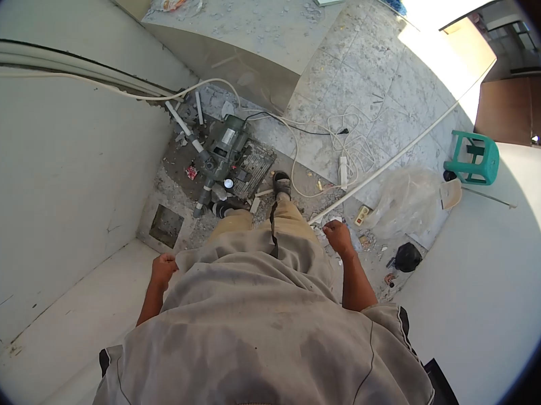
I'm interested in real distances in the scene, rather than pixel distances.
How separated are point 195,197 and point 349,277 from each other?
1.131m

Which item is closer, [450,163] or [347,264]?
[347,264]

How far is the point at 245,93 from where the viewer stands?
1.153 m

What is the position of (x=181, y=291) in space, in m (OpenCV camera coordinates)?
(-0.148, 0.153, 0.308)

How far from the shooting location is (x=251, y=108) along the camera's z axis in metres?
1.190

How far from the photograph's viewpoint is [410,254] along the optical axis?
132.6cm

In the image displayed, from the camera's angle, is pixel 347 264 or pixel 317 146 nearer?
pixel 347 264

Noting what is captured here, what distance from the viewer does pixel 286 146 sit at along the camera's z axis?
4.098 ft

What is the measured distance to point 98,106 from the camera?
0.570m

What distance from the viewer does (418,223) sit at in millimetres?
1235

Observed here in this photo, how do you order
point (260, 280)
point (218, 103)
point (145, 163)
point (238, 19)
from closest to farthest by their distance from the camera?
point (260, 280)
point (238, 19)
point (145, 163)
point (218, 103)

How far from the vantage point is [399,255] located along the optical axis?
4.523ft

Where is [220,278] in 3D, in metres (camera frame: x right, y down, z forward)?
(-0.078, 0.121, 0.308)

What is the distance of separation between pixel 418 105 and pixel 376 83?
1.338 feet

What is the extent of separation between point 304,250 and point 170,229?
4.797 ft

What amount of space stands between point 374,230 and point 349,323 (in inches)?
49.97

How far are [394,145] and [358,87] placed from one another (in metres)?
0.468

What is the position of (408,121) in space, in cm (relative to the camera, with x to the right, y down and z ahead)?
(102.7, -57.3, 119.8)

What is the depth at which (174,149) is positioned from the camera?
125.8 cm

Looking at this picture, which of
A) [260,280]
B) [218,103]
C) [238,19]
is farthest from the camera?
[218,103]

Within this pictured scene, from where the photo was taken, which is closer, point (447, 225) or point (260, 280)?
point (260, 280)

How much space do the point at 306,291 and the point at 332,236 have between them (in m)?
0.339

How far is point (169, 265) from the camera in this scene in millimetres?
541
